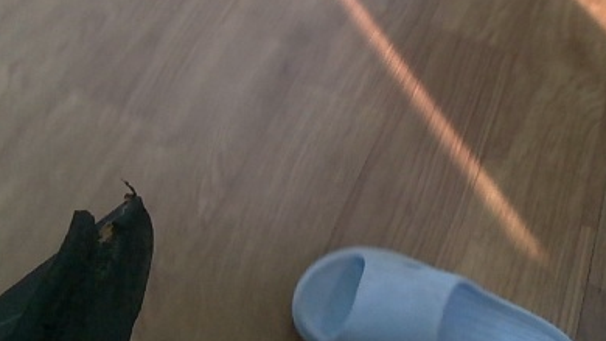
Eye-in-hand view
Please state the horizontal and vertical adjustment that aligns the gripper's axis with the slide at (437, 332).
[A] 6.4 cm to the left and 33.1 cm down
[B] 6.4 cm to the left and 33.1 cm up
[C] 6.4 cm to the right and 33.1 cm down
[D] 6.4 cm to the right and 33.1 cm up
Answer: [C]
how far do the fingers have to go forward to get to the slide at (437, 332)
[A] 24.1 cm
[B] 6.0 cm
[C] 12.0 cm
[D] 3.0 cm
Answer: [A]
